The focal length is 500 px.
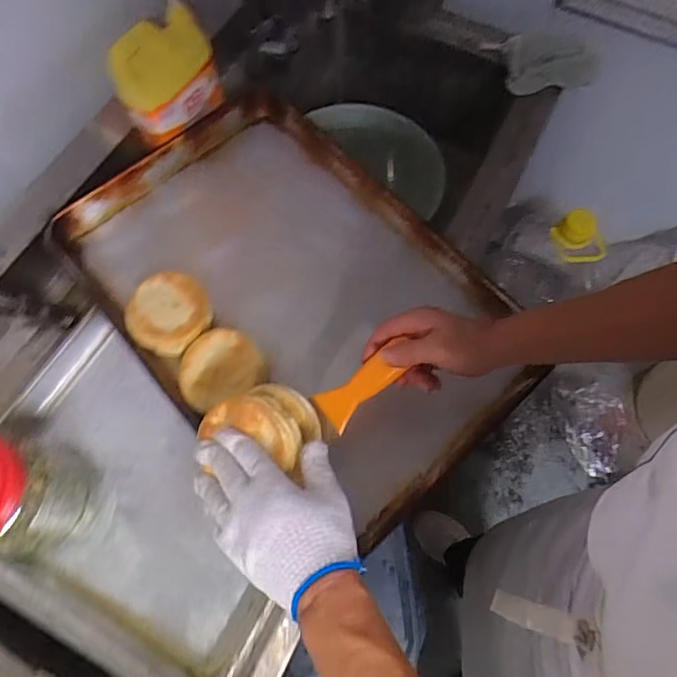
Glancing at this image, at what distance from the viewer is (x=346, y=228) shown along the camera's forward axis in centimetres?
74.9

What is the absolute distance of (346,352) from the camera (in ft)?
2.230

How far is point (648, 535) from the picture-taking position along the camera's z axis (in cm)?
33.5

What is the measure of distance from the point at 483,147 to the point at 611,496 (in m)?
1.073

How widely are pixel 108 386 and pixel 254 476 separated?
34.2 centimetres

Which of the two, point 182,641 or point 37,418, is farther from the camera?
point 37,418

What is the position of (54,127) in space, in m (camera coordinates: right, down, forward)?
(-0.425, -0.316, 0.752)

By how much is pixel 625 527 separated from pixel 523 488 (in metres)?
1.211

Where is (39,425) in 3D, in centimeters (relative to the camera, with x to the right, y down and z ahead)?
(-41.2, 12.0, 69.3)

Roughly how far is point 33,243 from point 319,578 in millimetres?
600

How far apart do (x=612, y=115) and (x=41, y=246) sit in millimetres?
1497

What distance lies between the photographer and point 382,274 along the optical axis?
2.427 feet

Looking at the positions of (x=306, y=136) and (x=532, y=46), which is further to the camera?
(x=532, y=46)

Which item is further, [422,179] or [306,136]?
[422,179]

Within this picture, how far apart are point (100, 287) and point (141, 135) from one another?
0.228 metres

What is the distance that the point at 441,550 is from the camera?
1336 mm

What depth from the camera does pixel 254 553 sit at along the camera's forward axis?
0.426 metres

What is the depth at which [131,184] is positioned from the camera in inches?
28.70

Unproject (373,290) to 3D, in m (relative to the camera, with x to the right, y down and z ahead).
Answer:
(0.051, -0.070, 0.736)

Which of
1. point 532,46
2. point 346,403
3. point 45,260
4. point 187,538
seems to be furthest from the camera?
point 532,46

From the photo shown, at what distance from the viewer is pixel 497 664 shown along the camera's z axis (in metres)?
0.744

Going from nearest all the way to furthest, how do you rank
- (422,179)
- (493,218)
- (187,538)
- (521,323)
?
(521,323)
(187,538)
(493,218)
(422,179)

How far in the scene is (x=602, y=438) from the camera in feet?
4.976
